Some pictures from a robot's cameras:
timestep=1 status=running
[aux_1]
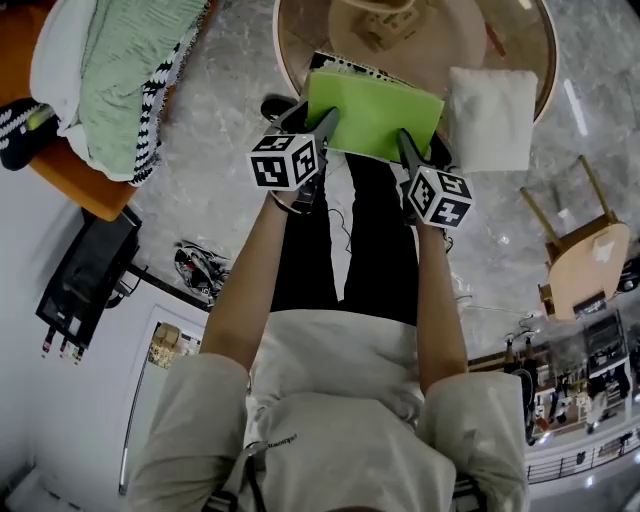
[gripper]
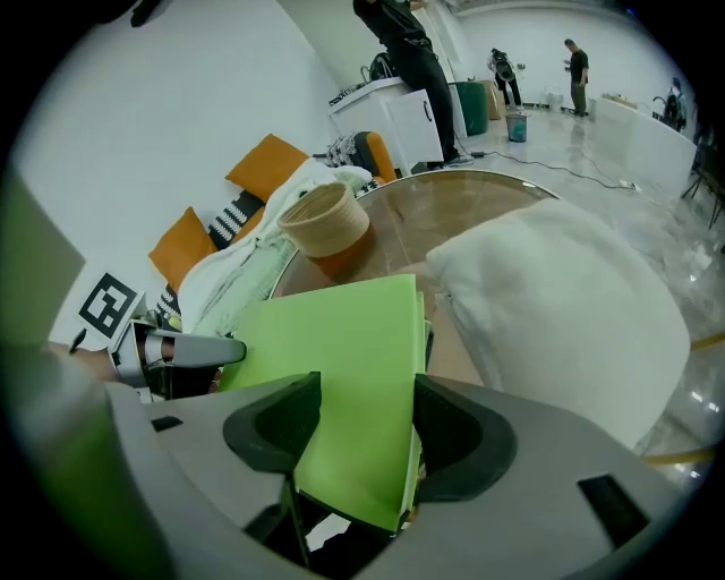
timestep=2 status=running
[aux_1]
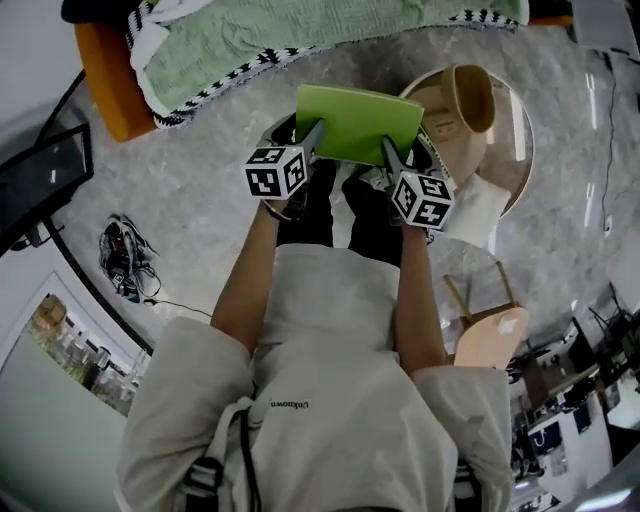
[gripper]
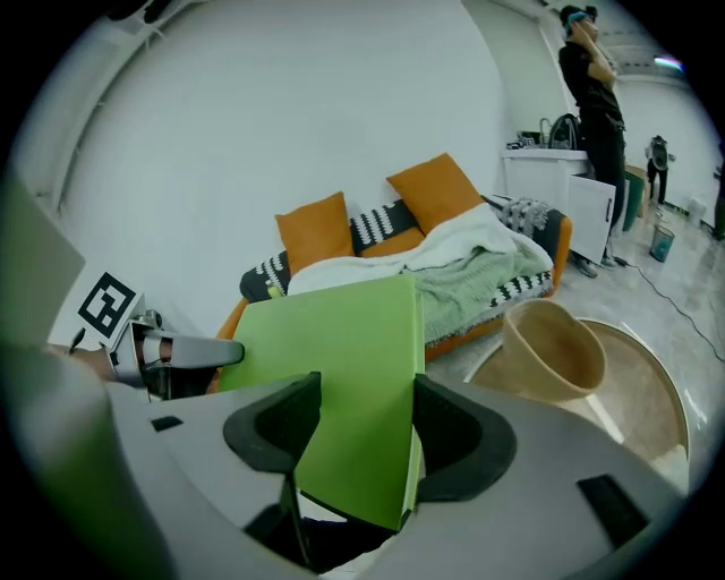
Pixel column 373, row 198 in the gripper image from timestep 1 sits 0.418 m from the camera.
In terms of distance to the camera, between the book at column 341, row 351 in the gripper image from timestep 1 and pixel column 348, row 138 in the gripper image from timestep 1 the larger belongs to pixel column 348, row 138 in the gripper image from timestep 1.
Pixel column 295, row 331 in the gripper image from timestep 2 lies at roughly 0.145 m from the camera.
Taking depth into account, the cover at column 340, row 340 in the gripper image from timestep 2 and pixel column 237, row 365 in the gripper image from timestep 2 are 0.133 m apart.
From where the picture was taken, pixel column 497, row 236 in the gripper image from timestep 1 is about 0.127 m away.
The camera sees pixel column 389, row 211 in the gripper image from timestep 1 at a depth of 0.382 m.
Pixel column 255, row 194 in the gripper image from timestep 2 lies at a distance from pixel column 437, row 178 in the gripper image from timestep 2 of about 0.986 m.
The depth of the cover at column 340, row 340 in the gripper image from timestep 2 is 0.126 m.
